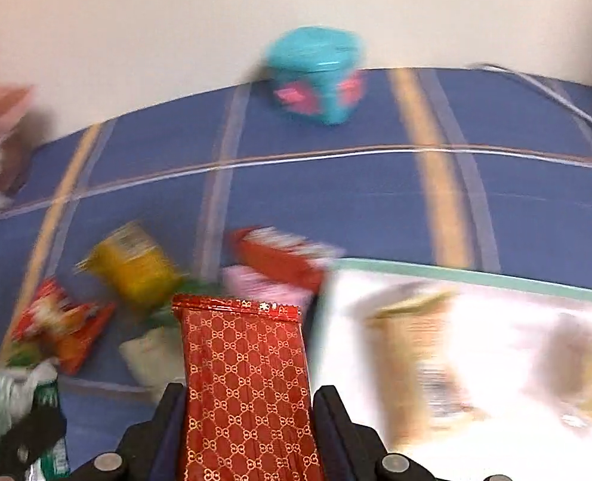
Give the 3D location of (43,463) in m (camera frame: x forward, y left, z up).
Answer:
(0.106, 0.105, -0.092)

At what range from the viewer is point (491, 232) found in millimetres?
283

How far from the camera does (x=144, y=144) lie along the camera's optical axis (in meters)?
0.423

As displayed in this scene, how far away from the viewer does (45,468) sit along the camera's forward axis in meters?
0.106

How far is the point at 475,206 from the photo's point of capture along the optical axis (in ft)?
0.979

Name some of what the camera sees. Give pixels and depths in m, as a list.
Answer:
- teal box [315, 76]: 0.325 m
- white tray [539, 449]: 0.186 m
- red patterned snack packet [250, 425]: 0.107 m

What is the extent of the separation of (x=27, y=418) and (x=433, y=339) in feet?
0.716

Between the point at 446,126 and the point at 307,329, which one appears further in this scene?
the point at 446,126

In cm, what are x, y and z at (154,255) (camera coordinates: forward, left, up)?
(28.7, 11.6, -1.0)

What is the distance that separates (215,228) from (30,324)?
0.194m

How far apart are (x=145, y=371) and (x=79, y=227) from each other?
0.214 metres

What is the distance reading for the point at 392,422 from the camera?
0.671 feet

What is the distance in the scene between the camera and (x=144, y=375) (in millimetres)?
248

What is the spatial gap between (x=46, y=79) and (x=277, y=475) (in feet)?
1.864

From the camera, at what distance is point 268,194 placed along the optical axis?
1.110 ft

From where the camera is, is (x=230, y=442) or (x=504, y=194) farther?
(x=504, y=194)

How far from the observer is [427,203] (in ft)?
1.007

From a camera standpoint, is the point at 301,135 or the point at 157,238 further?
the point at 301,135
